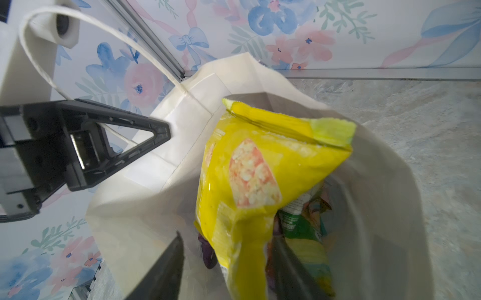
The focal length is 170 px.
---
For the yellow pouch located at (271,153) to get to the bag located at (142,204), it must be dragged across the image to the left.
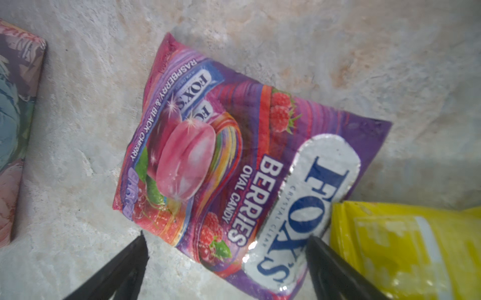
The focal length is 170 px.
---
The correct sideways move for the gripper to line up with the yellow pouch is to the right.
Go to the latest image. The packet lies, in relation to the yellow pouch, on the left side of it in the image.
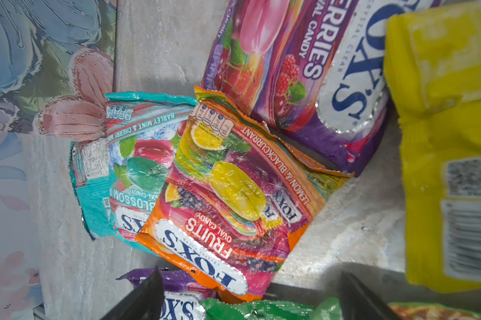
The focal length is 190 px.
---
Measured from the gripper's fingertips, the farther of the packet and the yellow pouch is the yellow pouch.
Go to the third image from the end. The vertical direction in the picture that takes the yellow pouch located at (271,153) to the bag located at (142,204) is down.
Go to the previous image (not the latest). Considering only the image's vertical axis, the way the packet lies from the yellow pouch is up.
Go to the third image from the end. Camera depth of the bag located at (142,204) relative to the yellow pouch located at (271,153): farther.
